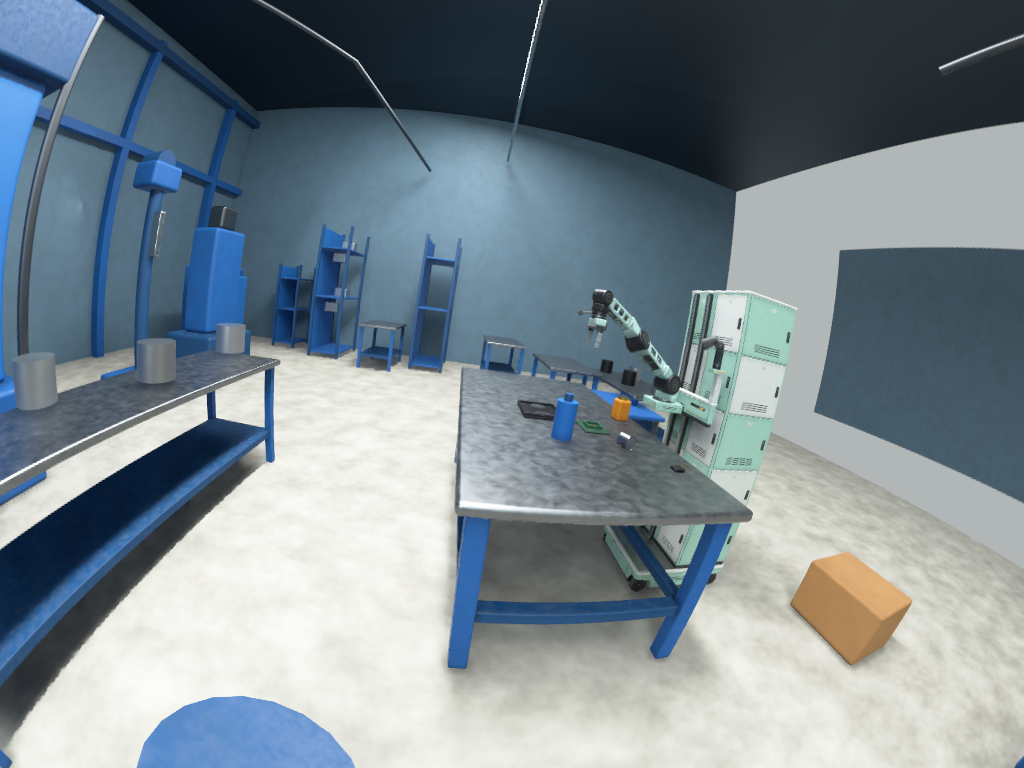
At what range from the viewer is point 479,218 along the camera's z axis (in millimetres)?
8463

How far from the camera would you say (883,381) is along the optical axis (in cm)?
854.6

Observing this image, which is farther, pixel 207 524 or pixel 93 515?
pixel 207 524

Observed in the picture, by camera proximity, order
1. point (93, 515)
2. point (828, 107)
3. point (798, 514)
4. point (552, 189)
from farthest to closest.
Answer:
point (552, 189), point (828, 107), point (798, 514), point (93, 515)

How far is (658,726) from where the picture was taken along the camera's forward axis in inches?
41.20

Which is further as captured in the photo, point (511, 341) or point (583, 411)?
point (511, 341)

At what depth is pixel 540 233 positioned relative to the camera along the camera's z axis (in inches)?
342.13

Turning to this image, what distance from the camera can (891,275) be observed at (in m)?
8.172

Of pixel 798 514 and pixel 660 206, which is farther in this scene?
pixel 660 206

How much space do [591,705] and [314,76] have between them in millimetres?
10141

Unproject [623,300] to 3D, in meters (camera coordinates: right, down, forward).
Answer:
(2.733, -2.047, 9.240)

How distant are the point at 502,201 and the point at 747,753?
953.8cm

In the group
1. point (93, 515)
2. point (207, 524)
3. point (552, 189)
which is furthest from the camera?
point (552, 189)

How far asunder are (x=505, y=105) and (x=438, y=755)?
9699 mm

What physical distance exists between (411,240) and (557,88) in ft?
15.174

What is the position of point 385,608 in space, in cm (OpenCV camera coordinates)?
(-59.0, 104.8, 156.6)

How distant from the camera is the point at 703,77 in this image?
181.06 inches

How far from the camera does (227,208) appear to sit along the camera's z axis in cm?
419.7

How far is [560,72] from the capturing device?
555.3 centimetres

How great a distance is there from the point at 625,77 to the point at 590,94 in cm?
101.6

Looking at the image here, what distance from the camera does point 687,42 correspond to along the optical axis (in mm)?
3849

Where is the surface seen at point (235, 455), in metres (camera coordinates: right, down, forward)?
(-1.811, 0.468, 2.108)

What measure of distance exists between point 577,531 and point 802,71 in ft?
22.831
